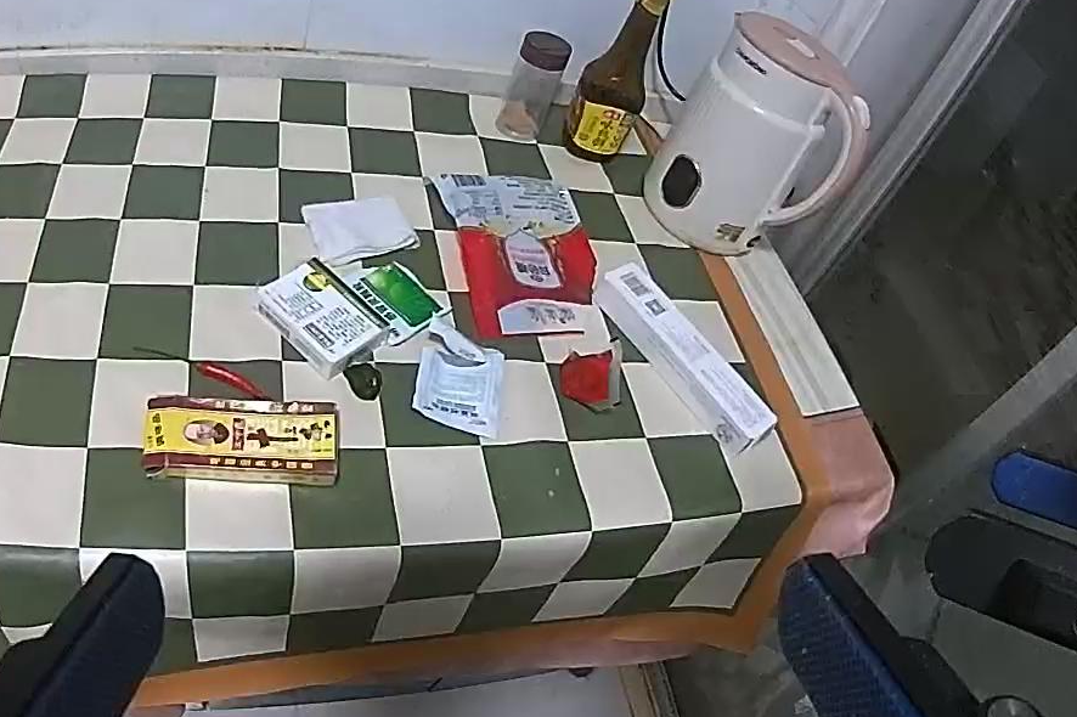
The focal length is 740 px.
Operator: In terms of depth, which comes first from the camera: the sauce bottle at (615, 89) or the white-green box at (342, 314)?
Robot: The white-green box
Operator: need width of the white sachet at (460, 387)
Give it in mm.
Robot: 58 mm
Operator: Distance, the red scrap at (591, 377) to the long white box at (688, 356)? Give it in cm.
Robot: 8.8 cm
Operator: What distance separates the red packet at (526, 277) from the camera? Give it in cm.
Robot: 56.3 cm
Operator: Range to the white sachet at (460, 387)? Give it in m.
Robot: 0.491 m
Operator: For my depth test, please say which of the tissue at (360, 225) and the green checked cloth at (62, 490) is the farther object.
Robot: The tissue
